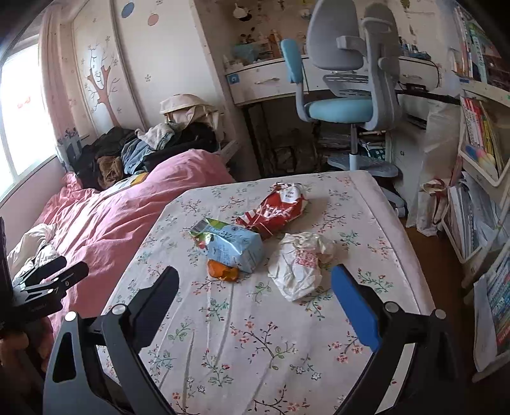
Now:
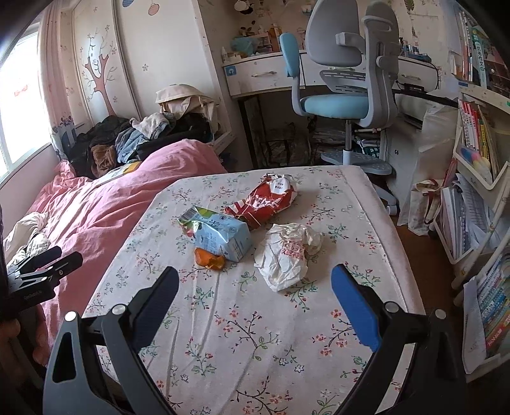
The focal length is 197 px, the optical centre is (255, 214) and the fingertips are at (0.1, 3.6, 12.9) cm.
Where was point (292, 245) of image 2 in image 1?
[306, 254]
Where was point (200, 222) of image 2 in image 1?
[213, 234]
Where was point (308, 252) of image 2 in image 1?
[321, 260]
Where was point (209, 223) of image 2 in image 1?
[221, 234]
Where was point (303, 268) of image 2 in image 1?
[317, 277]
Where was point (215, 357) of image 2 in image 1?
[232, 368]
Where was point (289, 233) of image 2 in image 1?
[302, 243]
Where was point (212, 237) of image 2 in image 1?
[224, 249]
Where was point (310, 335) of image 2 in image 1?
[326, 342]
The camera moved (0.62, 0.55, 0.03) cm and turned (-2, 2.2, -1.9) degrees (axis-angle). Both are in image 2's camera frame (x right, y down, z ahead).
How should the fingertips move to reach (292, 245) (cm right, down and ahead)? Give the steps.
Same point in image 1: (306, 254)
Lens distortion: small
Without the rotation = (306, 254) rotated by (2, -2.2, 1.9) degrees = (296, 248)
Disparity in x = 296 - 292 = 4 px, too small to triangulate
Depth ≈ 23.5 cm
Right of the camera = (x - centre x) * depth / focal length = (292 - 255) * 23.5 / 197 = 4.4 cm
Down from the camera = (y - centre y) * depth / focal length = (245 - 214) * 23.5 / 197 = 3.7 cm
From the fingertips = (right, down, depth) - fingertips = (4.4, 3.7, 23.5) - (0.1, 3.6, 12.9) = (4.3, 0.1, 10.6) cm
Between the fingers? no
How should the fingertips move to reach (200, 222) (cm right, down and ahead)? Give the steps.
Same point in image 1: (213, 234)
Lens distortion: small
Without the rotation = (213, 234) rotated by (2, -2.2, 1.9) degrees = (205, 226)
Disparity in x = 205 - 200 = 5 px, too small to triangulate
Depth ≈ 29.4 cm
Right of the camera ≈ -8.4 cm
Down from the camera ≈ 1.2 cm
From the fingertips = (right, down, depth) - fingertips = (-8.4, 1.2, 29.4) - (0.1, 3.6, 12.9) = (-8.5, -2.4, 16.5) cm
Between the fingers? no
